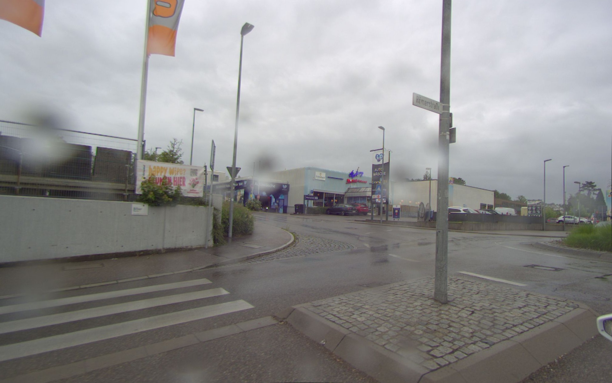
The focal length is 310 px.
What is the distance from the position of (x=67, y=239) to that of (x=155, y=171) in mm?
2824

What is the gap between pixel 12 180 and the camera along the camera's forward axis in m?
7.94

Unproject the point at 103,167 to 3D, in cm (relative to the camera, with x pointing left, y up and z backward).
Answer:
(605, 75, -927)

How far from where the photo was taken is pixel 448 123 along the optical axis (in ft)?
14.1

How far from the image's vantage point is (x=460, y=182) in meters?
59.5

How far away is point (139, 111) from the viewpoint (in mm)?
9550

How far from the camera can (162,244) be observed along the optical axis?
30.7 feet

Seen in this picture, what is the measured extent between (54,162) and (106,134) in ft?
4.78

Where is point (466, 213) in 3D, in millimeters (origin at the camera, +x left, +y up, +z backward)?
(-15792, -1832, -31287)

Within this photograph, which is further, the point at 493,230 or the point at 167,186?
the point at 493,230

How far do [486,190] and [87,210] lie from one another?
72481 millimetres

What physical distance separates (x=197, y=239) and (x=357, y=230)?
34.1ft

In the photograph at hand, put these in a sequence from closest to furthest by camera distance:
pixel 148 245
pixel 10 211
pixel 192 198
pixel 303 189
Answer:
pixel 10 211 → pixel 148 245 → pixel 192 198 → pixel 303 189

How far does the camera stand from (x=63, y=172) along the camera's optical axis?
8611 mm

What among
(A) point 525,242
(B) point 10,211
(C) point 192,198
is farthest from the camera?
(A) point 525,242

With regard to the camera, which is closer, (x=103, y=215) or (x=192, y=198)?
(x=103, y=215)

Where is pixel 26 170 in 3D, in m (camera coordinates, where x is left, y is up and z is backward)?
(7.33, 0.59, -8.18)

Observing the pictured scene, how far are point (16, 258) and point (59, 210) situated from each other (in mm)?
1335

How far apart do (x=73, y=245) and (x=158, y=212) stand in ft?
7.09

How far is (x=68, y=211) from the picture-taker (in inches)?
320

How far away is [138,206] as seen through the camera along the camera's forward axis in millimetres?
9083

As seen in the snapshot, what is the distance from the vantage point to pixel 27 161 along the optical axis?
8207mm

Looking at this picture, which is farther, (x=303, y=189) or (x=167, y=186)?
(x=303, y=189)
